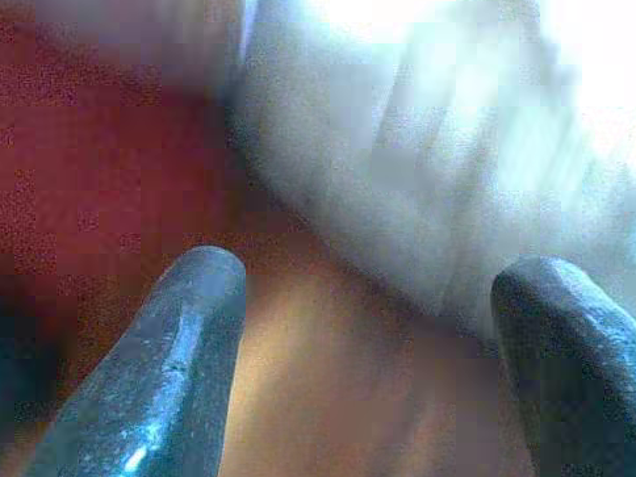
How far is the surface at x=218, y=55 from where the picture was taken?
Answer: I'd say 41.1 centimetres.
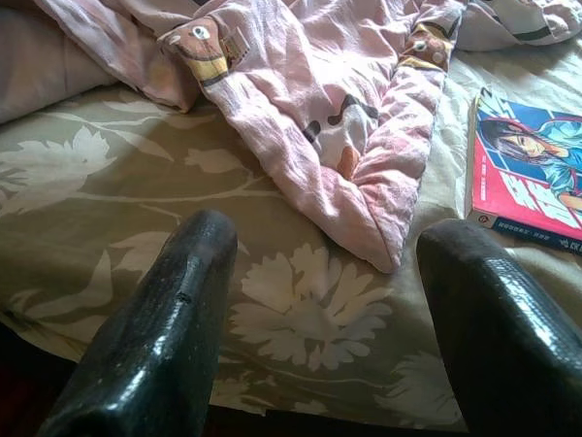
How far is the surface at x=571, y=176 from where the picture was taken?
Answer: I'd say 29.9 centimetres.
